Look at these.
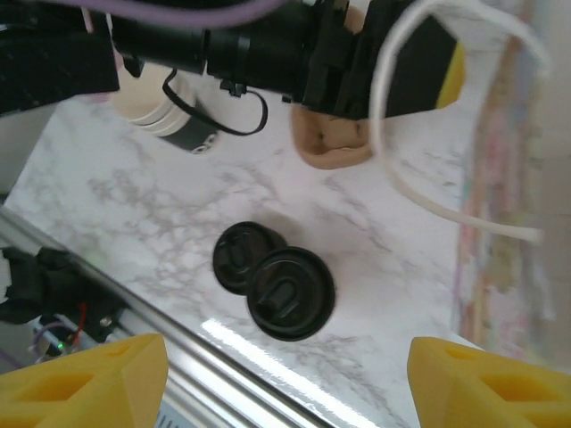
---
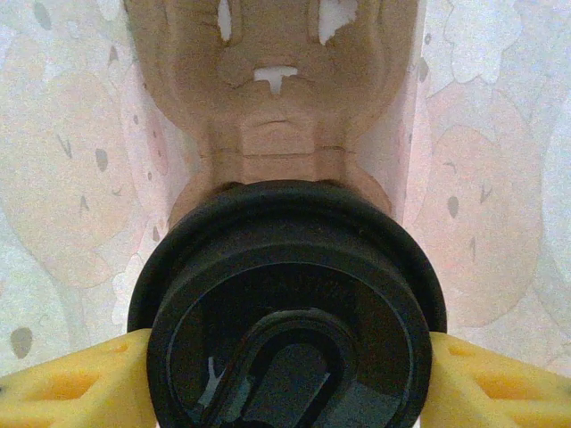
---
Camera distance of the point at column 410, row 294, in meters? 0.079 m
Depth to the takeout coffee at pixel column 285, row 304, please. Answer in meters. 0.078 m
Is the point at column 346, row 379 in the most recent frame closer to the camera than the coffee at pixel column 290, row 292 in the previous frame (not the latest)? Yes
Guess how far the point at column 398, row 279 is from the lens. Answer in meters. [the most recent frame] 0.078 m
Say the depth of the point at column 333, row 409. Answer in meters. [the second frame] 0.084 m
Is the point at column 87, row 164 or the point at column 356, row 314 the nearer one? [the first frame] The point at column 356, row 314
